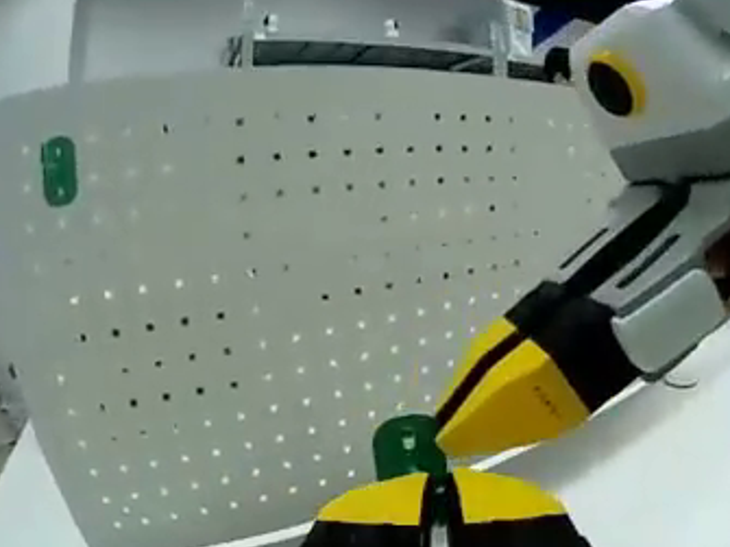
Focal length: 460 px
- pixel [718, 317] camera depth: 10.1 centimeters.
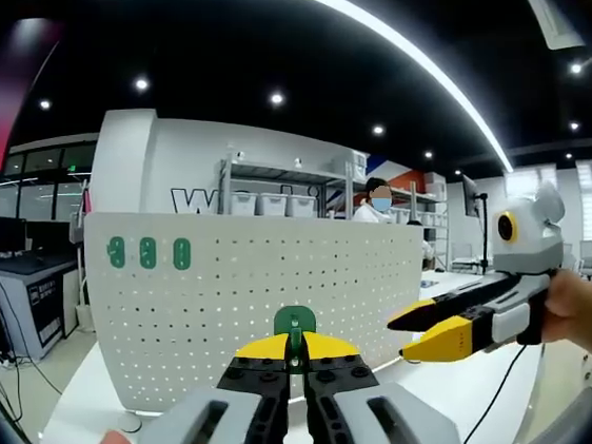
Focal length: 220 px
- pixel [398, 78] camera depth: 209.7 centimeters.
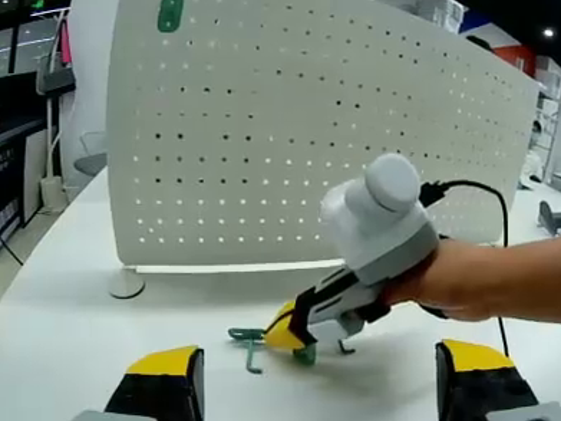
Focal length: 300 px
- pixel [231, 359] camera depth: 26.4 centimeters.
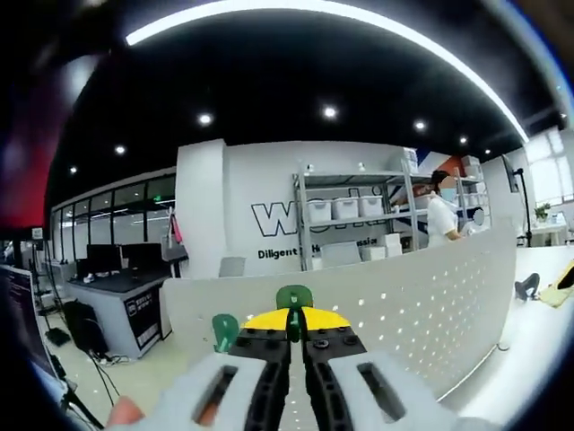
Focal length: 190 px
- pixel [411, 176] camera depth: 229.4 centimeters.
